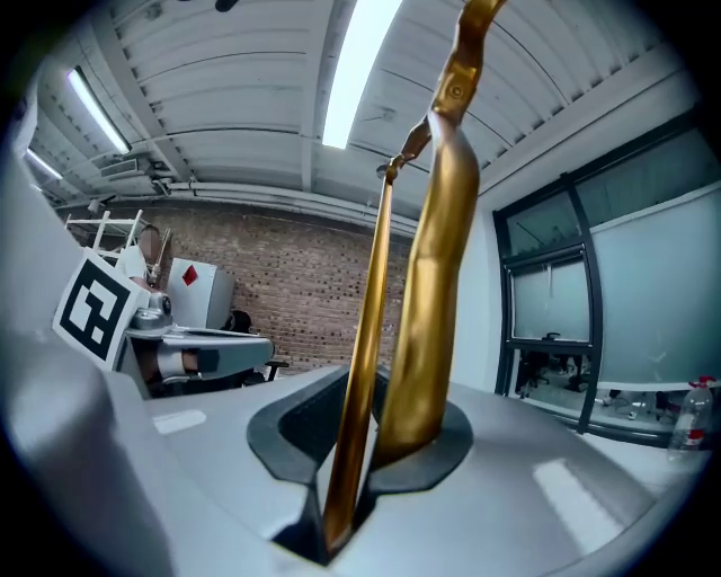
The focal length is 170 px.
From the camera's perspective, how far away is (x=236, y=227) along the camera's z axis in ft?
5.906

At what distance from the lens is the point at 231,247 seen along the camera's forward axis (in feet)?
5.768

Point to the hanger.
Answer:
(434, 283)

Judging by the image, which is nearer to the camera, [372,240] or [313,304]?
[313,304]

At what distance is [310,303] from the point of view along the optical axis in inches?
77.23

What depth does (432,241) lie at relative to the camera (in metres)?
0.065

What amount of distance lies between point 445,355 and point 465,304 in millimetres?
1903

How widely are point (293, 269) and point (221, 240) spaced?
103.3 cm

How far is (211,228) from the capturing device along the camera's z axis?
1.692 meters

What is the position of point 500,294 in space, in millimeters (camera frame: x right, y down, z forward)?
(1365, 97, 1450)

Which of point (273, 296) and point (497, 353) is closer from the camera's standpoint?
point (497, 353)

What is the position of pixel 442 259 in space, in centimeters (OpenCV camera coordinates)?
(3.1, -1.0, 6.4)

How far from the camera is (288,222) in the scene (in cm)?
200.9

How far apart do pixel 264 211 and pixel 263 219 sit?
0.388 ft

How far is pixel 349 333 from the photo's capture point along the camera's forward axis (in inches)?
80.65

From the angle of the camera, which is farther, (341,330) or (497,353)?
(341,330)

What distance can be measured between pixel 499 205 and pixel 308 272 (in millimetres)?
2353

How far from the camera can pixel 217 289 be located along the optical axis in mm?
1297
